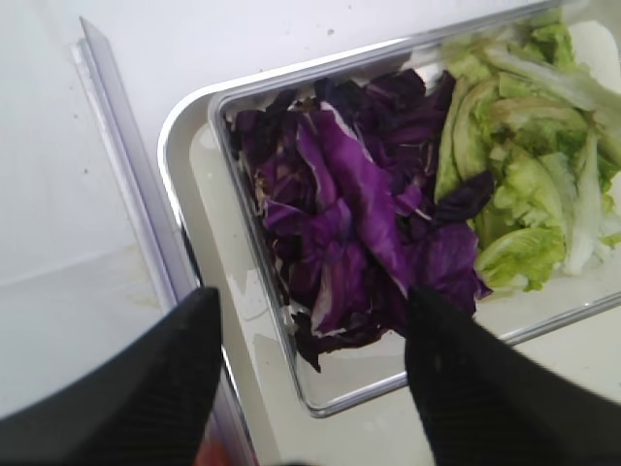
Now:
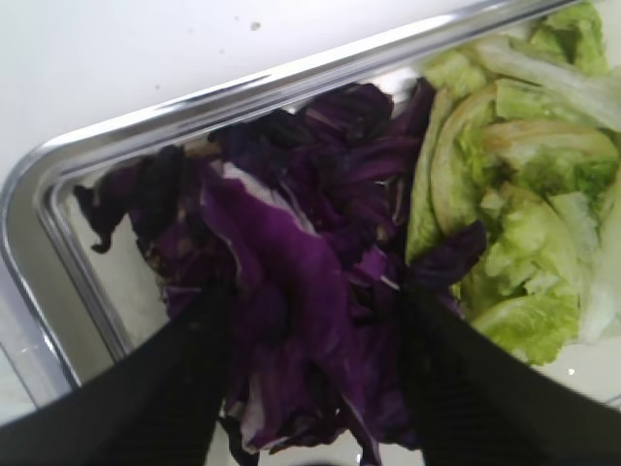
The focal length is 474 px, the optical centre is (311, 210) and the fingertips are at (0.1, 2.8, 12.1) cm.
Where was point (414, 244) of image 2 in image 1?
[441, 186]
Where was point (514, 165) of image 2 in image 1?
[513, 129]
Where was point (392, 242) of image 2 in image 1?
[424, 188]
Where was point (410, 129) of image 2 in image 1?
[438, 105]
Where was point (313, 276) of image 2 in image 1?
[372, 191]
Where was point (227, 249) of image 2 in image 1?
[311, 173]
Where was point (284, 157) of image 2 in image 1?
[356, 108]
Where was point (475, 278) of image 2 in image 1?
[486, 219]
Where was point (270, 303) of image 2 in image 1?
[340, 213]
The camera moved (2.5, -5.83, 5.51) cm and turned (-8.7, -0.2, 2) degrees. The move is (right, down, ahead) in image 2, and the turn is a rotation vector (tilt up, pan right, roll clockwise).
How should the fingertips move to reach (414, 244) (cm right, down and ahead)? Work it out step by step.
Same point in image 1: (441, 186)
Lens distortion: small
Corrected for the turn = (441, 186) rotated by (8.7, 0.2, -2) degrees = (443, 108)
Shift in y = 108 − 244 = -136 px
Pixels from centre = 108 − 210 = -102 px
Depth = (focal length × move down − pixels from centre × move ahead) / shift = (474 × (-5.83) − (-102) × 5.51) / (-136) = (-2763.42 − (-562.02)) / (-136) = -2201.4 / (-136) = 16.2 cm
Right of the camera = (x − centre x) × depth / focal length = (414 − 311) × 16.2 / 474 = 3.5 cm
Down from the camera = (y − centre y) × depth / focal length = (244 − 210) × 16.2 / 474 = 1.2 cm
Offset = (right, down, depth) − fingertips = (3.5, 1.2, 16.2) − (0.1, 2.8, 12.1) = (3.4, -1.6, 4.1) cm
If I closed now, would that point be between the fingertips? no
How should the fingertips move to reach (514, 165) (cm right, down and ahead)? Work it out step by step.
Same point in image 1: (513, 129)
Lens distortion: small
Corrected for the turn = (513, 129) rotated by (8.7, 0.2, -2) degrees = (519, 45)
Shift in y = 45 − 165 = -120 px
Pixels from centre = 45 − 210 = -165 px
Depth = (focal length × move down − pixels from centre × move ahead) / shift = (474 × (-5.83) − (-165) × 5.51) / (-120) = (-2763.42 − (-909.15)) / (-120) = -1854.27 / (-120) = 15.5 cm
Right of the camera = (x − centre x) × depth / focal length = (514 − 311) × 15.5 / 474 = 6.6 cm
Down from the camera = (y − centre y) × depth / focal length = (165 − 210) × 15.5 / 474 = -1.5 cm
Offset = (right, down, depth) − fingertips = (6.6, -1.5, 15.5) − (0.1, 2.8, 12.1) = (6.5, -4.3, 3.4) cm
If I closed now, would that point be between the fingertips? no
